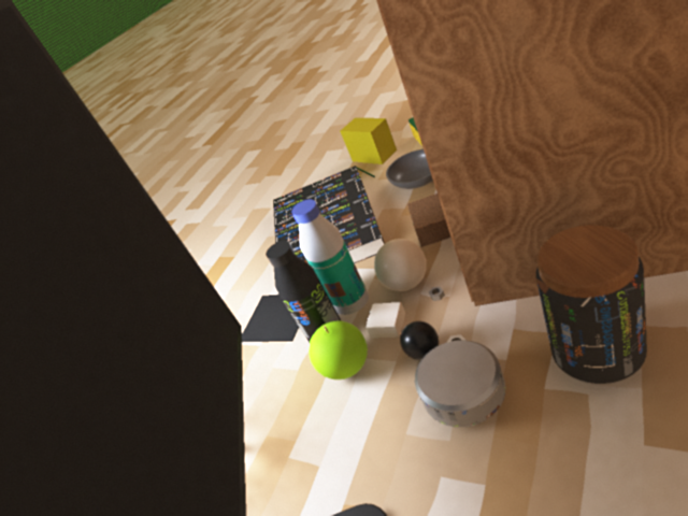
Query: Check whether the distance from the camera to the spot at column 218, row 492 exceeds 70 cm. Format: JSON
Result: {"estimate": false}
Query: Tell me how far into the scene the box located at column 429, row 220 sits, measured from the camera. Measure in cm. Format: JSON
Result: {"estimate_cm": 72.3}
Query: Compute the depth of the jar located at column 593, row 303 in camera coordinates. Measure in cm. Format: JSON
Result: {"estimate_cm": 42.5}
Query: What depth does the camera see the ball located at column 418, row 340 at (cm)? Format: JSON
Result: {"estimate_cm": 56.4}
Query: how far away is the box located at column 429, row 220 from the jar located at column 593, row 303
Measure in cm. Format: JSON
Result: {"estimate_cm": 32.1}
